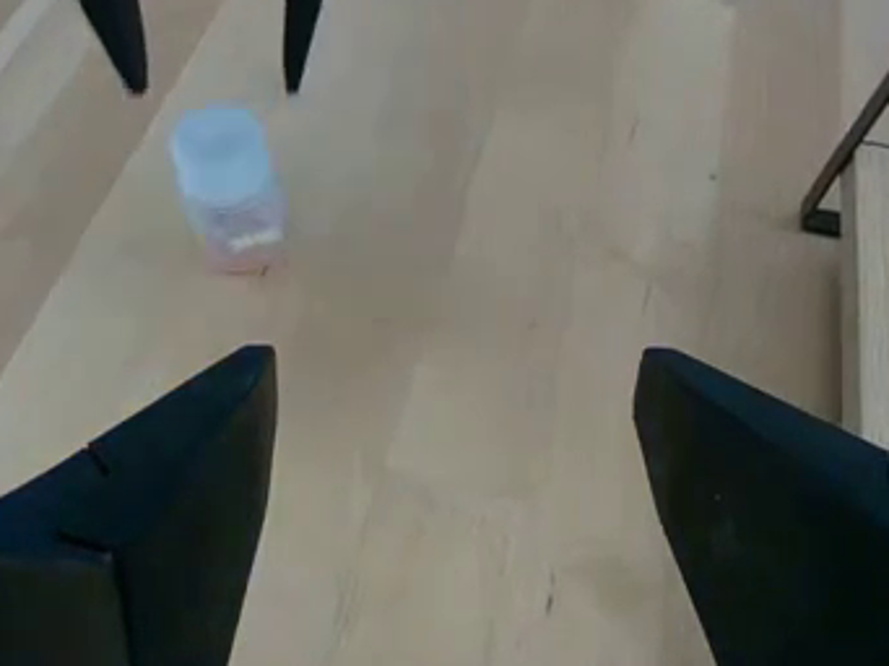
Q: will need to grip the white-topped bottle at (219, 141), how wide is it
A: Approx. 3.3 centimetres.
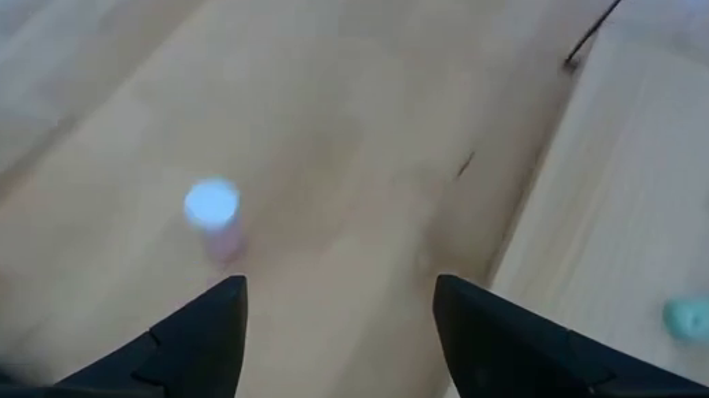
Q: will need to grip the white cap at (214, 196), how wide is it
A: Approx. 2.7 centimetres.
